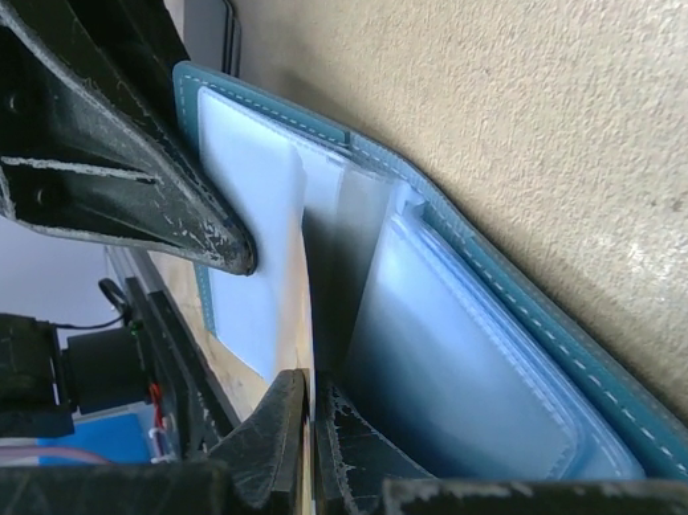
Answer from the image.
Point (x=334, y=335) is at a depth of 146 mm.
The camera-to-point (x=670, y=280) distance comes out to 75 mm.
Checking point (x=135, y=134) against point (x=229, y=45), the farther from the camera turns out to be point (x=229, y=45).
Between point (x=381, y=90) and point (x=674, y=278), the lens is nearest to point (x=674, y=278).
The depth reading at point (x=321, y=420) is 104 mm.
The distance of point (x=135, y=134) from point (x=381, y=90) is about 67 mm.
